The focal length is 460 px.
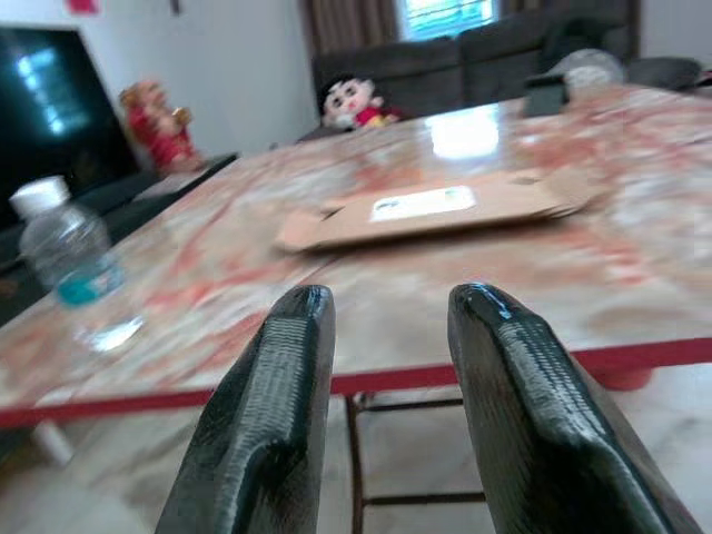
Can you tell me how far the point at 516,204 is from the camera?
40.7 cm

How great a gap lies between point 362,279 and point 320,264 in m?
0.063

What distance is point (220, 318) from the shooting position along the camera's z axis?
0.373 metres

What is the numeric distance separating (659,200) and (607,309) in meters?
0.180

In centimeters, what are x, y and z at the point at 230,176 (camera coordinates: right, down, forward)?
(-26.4, -17.7, 92.1)

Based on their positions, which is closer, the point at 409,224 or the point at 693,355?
the point at 693,355

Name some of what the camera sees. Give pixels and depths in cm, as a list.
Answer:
- box [434, 213]: 43.3 cm

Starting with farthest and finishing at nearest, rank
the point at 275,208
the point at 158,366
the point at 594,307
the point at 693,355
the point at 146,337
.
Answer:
the point at 275,208, the point at 146,337, the point at 158,366, the point at 594,307, the point at 693,355

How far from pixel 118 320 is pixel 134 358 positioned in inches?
1.63

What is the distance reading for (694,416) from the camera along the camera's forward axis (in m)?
1.027

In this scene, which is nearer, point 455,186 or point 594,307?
point 594,307

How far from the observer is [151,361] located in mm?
341

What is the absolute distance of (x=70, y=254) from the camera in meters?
0.338

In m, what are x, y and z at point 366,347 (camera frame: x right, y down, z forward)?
(0.004, 0.055, 0.292)

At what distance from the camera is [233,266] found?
0.471 metres

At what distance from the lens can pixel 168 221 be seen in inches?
27.76

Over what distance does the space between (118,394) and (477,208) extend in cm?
33.0

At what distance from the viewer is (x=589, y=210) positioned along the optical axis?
40.0cm
